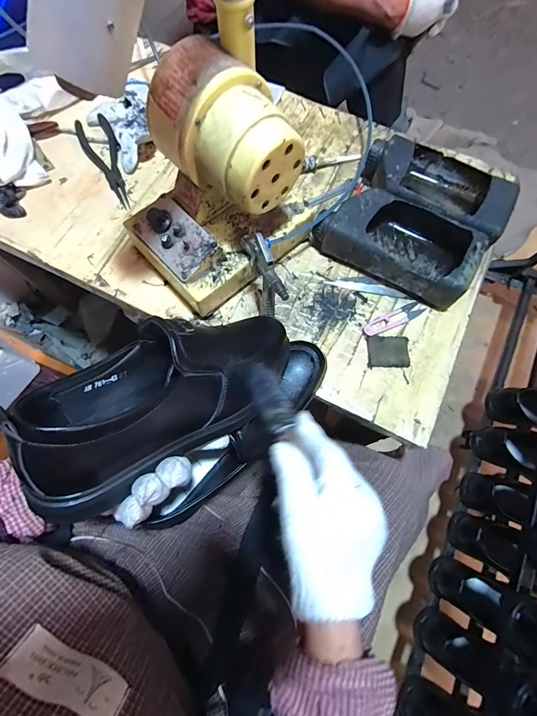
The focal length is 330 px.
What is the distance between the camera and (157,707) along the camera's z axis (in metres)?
0.189

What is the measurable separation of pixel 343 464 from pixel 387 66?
0.976 m

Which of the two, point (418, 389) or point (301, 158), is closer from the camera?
point (301, 158)

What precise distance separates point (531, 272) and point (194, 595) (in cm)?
111.0

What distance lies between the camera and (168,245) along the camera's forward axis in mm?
429

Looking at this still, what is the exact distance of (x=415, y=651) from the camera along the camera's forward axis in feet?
2.151

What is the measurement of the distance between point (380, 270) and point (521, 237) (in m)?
0.942

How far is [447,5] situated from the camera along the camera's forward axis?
71.3cm

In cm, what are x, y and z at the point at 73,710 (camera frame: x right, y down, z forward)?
(-9.6, 17.4, 16.6)

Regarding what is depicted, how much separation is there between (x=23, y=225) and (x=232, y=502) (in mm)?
535

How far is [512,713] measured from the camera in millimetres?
449

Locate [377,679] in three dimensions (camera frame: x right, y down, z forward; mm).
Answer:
(72, 211, 220)

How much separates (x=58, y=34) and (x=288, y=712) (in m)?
0.468

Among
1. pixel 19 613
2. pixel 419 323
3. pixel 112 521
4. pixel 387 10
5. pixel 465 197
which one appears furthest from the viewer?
pixel 387 10

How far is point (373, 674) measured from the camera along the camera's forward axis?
0.220 m

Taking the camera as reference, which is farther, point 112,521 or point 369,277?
point 369,277

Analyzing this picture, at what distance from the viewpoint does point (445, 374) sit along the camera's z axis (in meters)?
0.458

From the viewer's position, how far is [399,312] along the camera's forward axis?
19.06 inches

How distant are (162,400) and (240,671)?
268 millimetres

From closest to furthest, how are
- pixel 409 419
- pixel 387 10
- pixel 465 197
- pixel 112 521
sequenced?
pixel 112 521 < pixel 409 419 < pixel 465 197 < pixel 387 10

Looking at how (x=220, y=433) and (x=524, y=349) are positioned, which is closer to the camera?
(x=220, y=433)

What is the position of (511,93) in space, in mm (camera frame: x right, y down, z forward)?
(1000, -1087, 1373)

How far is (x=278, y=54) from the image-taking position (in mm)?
828
